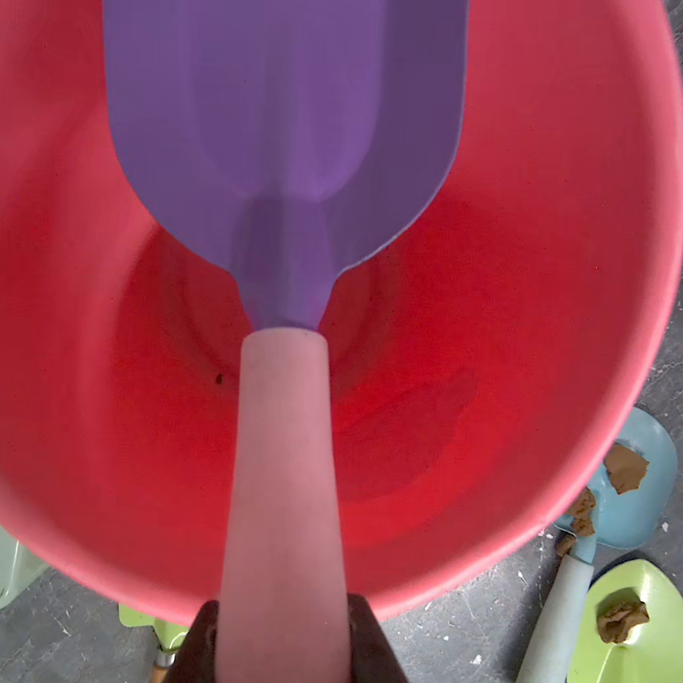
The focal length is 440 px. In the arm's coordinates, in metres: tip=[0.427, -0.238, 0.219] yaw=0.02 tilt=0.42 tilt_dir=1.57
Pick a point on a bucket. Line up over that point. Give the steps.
Bucket: at (577, 343)
Where the gripper would land: (280, 443)
Offset right in the image ≈ 0.086 m
Offset up in the image ≈ 0.057 m
Image right, in the arm's axes = (cos(yaw), sin(yaw)) = (cos(0.02), sin(0.02)) = (1.000, 0.020)
Image up, in the arm's axes = (-sin(yaw), cos(yaw)) = (-0.020, 1.000)
Move = offset right · image right + offset up · image up = 0.086 · (1.000, 0.020) + 0.057 · (-0.020, 1.000) = (0.085, 0.059) m
New position = tip + move = (0.427, -0.238) + (0.085, 0.059) = (0.512, -0.179) m
Distance to move = √(0.085² + 0.059²) = 0.103 m
Lined up to begin with (within 0.02 m)? 0.103 ≥ 0.02, so no
